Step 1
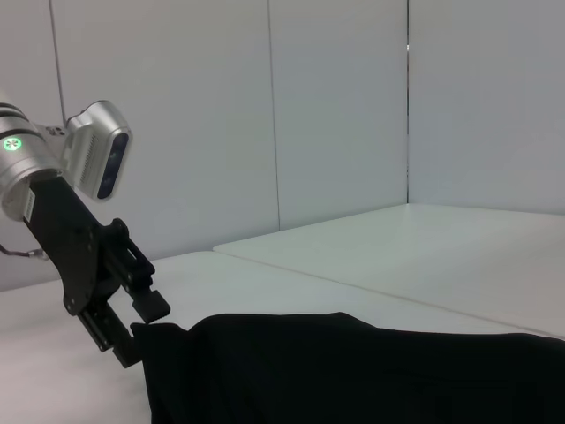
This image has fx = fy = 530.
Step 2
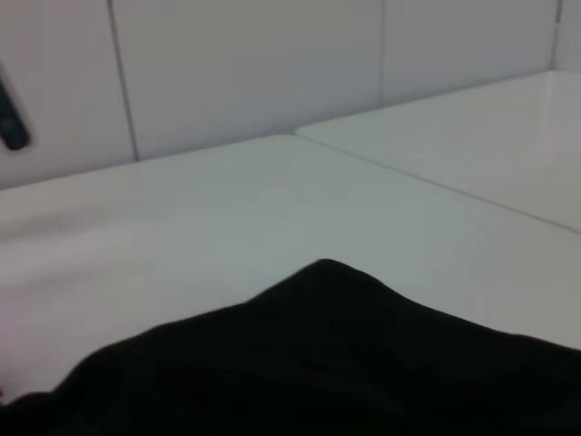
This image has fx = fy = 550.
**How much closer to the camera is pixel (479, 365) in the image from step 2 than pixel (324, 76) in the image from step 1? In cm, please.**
80.0

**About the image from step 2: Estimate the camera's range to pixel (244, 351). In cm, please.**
29.7

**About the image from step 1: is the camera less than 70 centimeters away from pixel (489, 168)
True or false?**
false

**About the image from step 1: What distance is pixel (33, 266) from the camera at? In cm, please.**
76.8

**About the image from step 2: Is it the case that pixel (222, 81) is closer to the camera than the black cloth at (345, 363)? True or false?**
false

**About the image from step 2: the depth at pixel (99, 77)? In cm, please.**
63.3

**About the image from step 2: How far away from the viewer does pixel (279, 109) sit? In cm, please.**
77.0

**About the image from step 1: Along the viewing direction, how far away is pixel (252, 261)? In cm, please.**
82.4

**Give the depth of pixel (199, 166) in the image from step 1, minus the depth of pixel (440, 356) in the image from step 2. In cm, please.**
63.4

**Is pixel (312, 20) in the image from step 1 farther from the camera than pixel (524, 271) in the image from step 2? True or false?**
true

